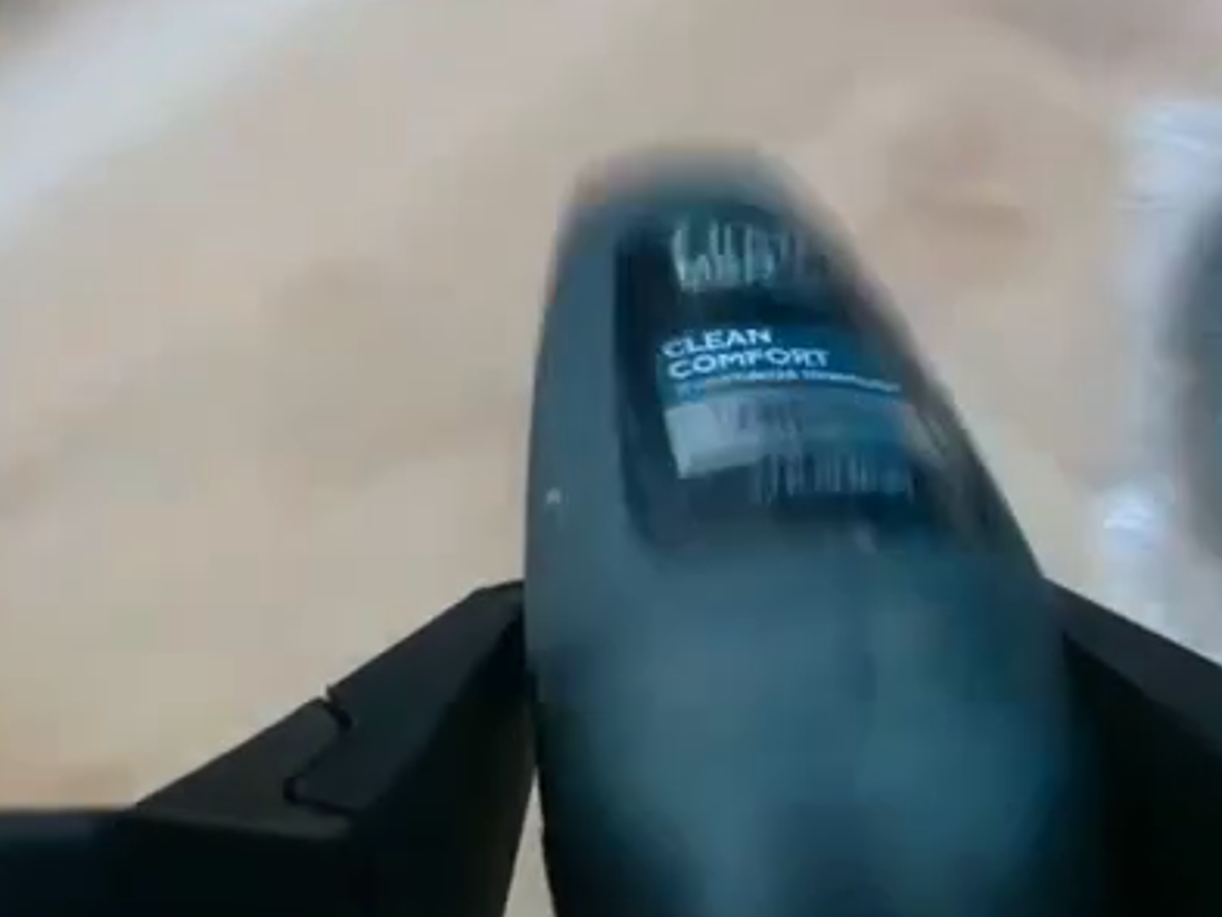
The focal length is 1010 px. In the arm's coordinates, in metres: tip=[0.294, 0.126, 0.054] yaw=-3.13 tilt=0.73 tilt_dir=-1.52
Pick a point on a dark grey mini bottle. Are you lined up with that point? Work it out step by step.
Dark grey mini bottle: at (819, 794)
Spot straight below the gripper: (757, 603)
Gap right in the image ≈ 0.002 m
Gap up in the image ≈ -0.020 m
Image right, in the arm's axes = (cos(yaw), sin(yaw)) = (cos(-3.13), sin(-3.13)) = (-1.000, -0.012)
Image up, in the arm's axes = (-sin(yaw), cos(yaw)) = (0.012, -1.000)
Move = gap right · image right + gap up · image up = 0.002 · (-1.000, -0.012) + (-0.020) · (0.012, -1.000) = (-0.002, 0.020) m
New position = tip + move = (0.294, 0.126) + (-0.002, 0.020) = (0.292, 0.146) m
Length of the move = √((-0.002)² + 0.020²) = 0.02010 m
Lined up (within 0.02 m)? 0.02010 ≥ 0.02, so no
